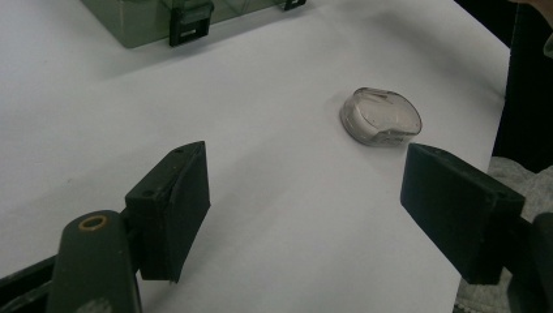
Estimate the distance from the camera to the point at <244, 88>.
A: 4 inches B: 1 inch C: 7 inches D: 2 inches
C
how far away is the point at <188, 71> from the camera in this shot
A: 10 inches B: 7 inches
B
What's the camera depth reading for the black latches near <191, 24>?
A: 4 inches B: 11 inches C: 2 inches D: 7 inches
D
